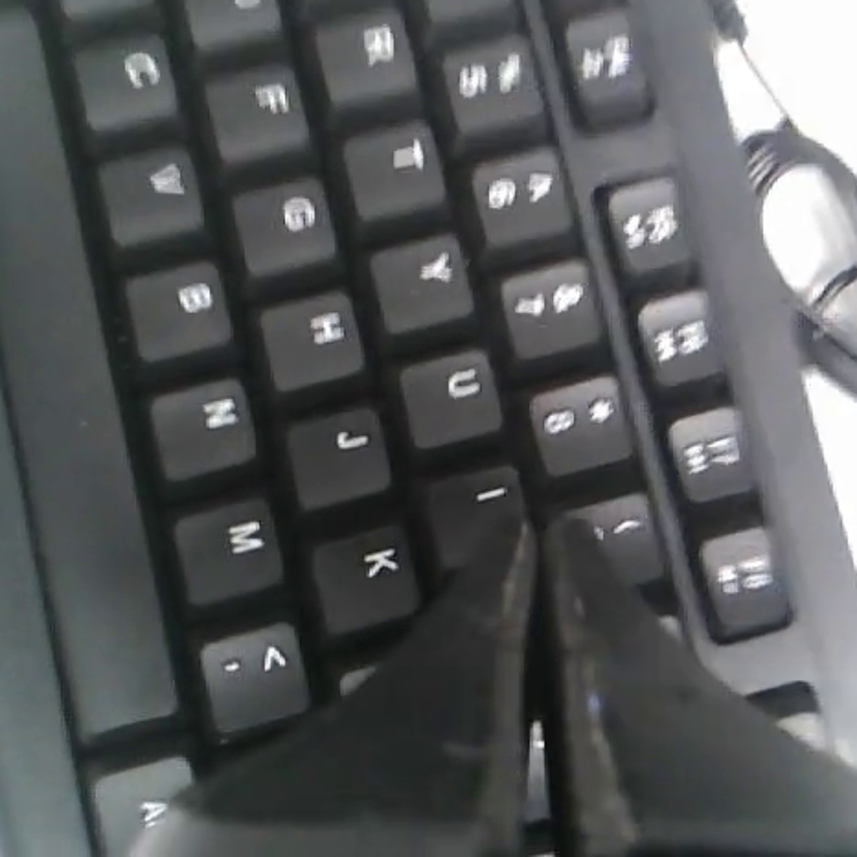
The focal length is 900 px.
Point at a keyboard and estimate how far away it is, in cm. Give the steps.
Location: (342, 273)
Edge pixels: (5, 420), (720, 342)
Apparent span = sqrt((720 - 5)**2 + (420 - 342)**2) = 719 px
True span ~ 11.2 cm
Depth = focal length * true span / apparent span = 900 * 11.2 / 719 = 14.0 cm
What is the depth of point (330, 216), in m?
0.146
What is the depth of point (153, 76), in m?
0.146
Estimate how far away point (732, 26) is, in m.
0.169
